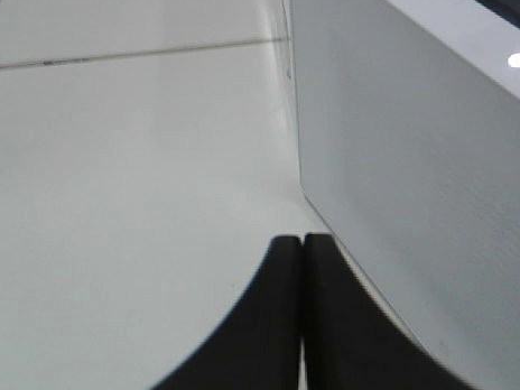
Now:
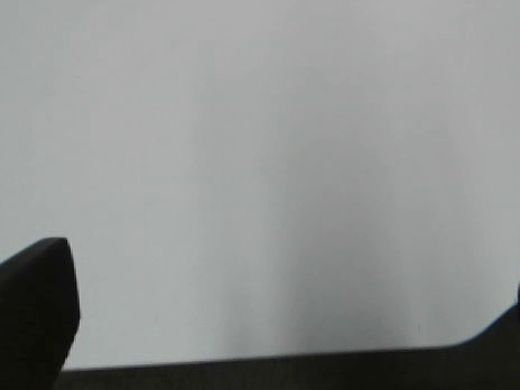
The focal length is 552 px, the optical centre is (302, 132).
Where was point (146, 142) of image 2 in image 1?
out of view
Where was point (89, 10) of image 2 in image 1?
[82, 374]
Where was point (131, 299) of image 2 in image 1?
out of view
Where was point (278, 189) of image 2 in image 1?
out of view
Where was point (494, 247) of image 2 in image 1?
out of view
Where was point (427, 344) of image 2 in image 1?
out of view
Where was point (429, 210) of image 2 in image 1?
out of view
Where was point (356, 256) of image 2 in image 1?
out of view
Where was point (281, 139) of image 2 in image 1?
out of view
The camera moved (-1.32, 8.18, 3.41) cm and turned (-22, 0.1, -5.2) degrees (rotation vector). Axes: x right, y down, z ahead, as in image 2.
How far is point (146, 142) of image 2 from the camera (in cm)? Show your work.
In image 1: out of view, so can't triangulate
Depth ≈ 35.6 cm
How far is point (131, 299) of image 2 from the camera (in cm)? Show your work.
In image 1: out of view, so can't triangulate
Depth ≈ 32.3 cm
